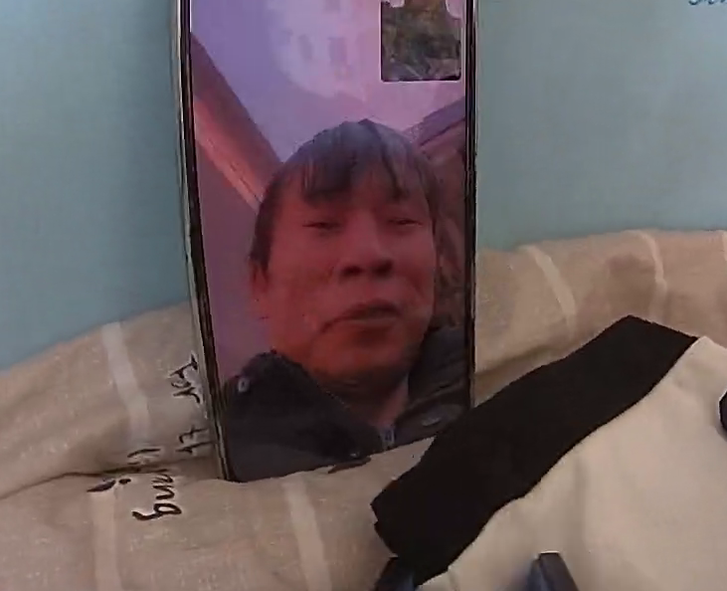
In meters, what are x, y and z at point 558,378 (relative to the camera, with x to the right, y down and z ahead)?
(0.053, 0.022, 0.196)

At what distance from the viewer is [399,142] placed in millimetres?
185

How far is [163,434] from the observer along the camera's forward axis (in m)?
0.185

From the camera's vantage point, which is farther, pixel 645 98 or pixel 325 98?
pixel 645 98

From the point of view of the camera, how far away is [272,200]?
176 mm

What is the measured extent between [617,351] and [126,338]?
0.459ft

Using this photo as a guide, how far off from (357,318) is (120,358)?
0.066 metres

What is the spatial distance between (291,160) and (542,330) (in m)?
0.104

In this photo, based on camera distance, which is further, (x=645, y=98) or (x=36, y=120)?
(x=645, y=98)

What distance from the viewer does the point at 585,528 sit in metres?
0.150

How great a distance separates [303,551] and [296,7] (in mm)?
125

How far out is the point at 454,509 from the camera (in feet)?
0.514

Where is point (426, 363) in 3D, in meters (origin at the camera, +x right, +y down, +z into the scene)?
(0.017, 0.019, 0.202)

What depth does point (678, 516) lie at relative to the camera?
157 mm

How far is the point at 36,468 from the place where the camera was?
0.169 meters

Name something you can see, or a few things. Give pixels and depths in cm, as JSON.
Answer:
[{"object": "black cuff", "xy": [544, 435], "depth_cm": 17.5}, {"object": "lit screen", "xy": [329, 168], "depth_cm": 17.9}]

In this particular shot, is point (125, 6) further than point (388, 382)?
No

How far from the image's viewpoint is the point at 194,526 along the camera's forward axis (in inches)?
6.40
